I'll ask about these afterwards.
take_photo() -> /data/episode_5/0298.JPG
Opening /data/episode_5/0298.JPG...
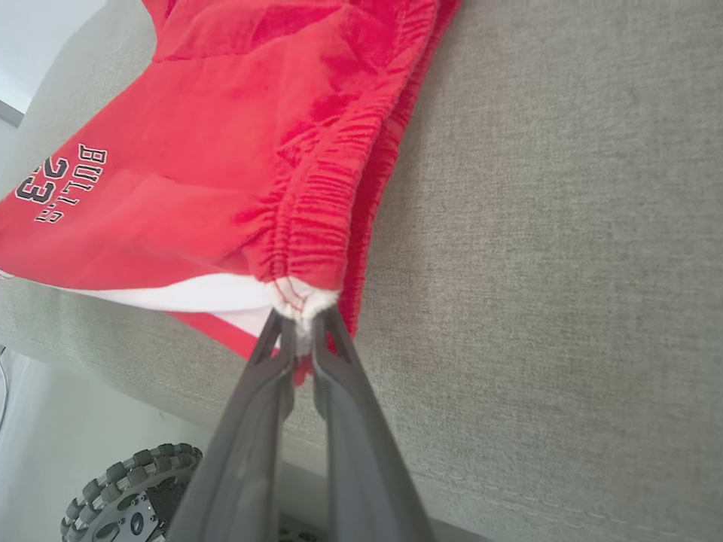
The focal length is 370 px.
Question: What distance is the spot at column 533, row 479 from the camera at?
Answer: That's 113 mm.

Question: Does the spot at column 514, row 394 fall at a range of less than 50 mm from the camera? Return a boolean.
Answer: False

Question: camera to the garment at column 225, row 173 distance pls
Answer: I'd say 180 mm.

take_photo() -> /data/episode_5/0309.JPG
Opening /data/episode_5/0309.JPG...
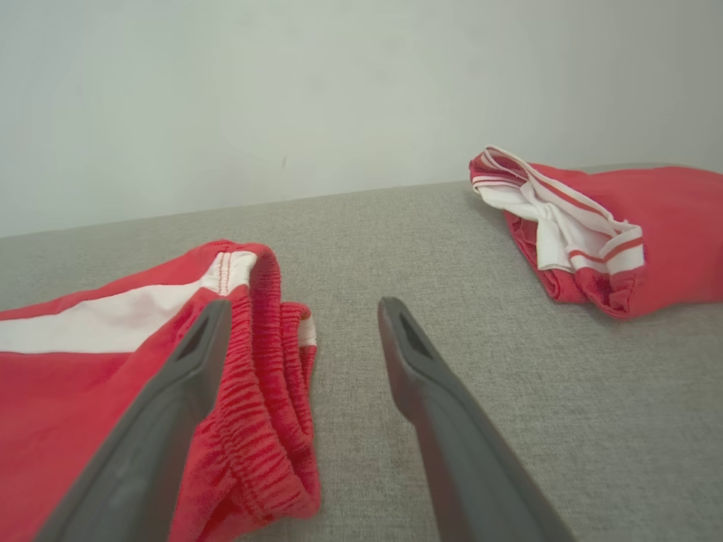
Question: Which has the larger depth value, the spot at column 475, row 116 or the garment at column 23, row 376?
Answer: That would be the spot at column 475, row 116.

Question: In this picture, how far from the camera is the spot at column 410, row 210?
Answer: About 352 mm.

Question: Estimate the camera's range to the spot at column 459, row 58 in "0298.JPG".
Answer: 171 mm or so.

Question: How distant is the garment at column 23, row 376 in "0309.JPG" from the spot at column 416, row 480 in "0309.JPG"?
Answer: 224 mm or so.

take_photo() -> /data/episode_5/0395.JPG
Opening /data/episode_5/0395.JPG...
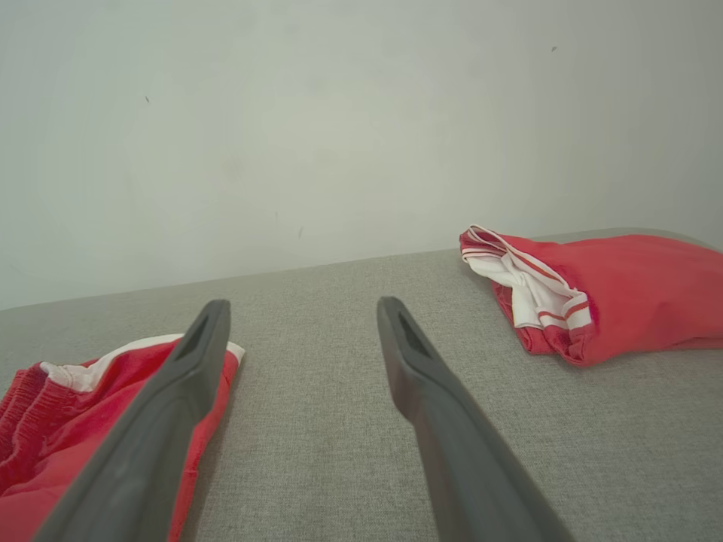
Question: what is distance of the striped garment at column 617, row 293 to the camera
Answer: It's 275 mm away.

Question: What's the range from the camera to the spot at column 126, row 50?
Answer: It's 524 mm away.

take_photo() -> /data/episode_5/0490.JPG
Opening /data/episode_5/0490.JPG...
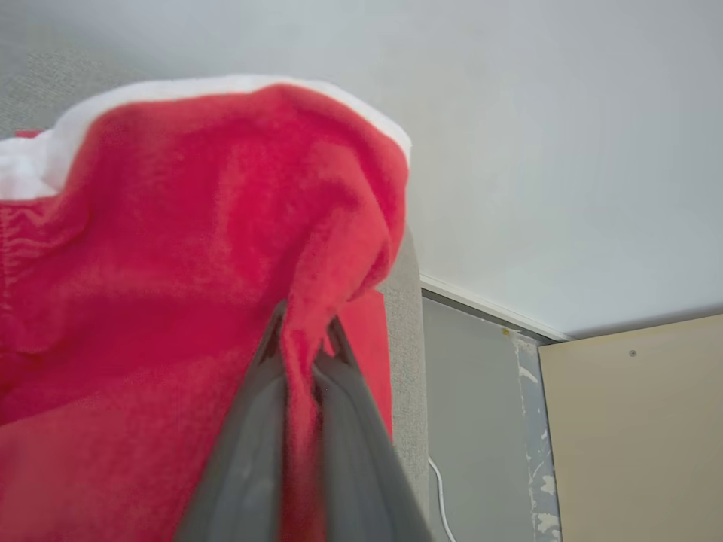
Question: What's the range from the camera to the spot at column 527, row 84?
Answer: Maybe 385 mm.

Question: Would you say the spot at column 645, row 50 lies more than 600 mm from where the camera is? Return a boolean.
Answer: False

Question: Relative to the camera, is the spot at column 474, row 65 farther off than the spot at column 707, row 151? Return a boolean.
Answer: False

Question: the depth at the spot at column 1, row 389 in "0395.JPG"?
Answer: About 280 mm from the camera.

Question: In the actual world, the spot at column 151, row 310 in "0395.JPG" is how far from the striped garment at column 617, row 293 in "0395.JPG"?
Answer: That's roughly 434 mm.

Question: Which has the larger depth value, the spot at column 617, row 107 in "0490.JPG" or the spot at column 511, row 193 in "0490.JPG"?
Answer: The farther one is the spot at column 511, row 193 in "0490.JPG".

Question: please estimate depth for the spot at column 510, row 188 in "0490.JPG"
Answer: It's roughly 498 mm from the lens.

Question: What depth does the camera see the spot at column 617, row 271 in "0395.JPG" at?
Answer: Around 304 mm.

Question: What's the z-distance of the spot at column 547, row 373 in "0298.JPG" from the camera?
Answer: The camera is 120 mm from the spot at column 547, row 373 in "0298.JPG".

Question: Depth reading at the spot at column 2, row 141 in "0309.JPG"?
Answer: Its depth is about 519 mm.

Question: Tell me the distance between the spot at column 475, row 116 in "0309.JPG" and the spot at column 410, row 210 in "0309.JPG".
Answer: Roughly 265 mm in a straight line.

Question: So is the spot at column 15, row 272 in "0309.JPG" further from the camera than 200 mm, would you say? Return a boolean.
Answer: True

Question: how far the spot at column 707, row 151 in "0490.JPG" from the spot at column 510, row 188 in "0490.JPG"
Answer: 200 mm

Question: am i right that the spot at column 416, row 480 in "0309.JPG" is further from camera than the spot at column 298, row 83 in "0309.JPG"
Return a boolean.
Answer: False

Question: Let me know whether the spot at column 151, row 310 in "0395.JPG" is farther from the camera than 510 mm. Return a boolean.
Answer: False

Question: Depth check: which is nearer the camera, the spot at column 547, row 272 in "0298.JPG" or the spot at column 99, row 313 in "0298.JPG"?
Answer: The spot at column 547, row 272 in "0298.JPG" is the nearer one.

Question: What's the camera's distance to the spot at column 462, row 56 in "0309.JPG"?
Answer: Close to 502 mm.

